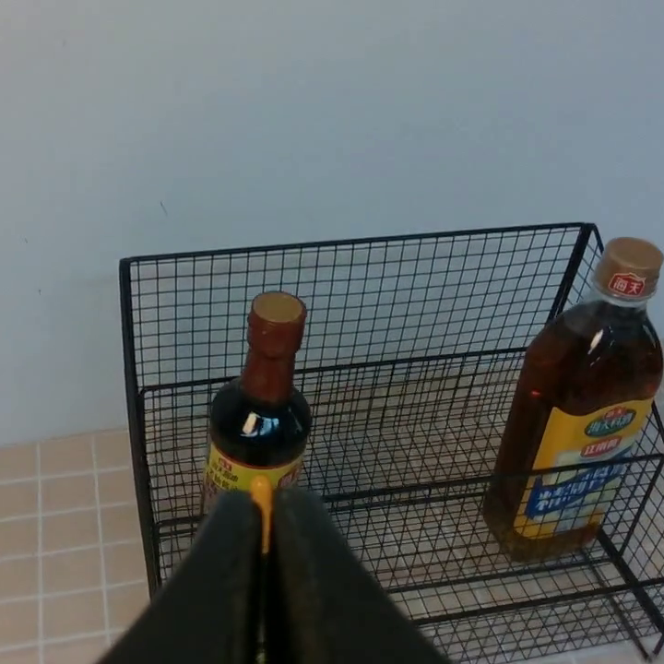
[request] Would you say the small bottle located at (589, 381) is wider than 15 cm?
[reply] No.
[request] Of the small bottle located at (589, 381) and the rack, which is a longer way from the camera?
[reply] The rack.
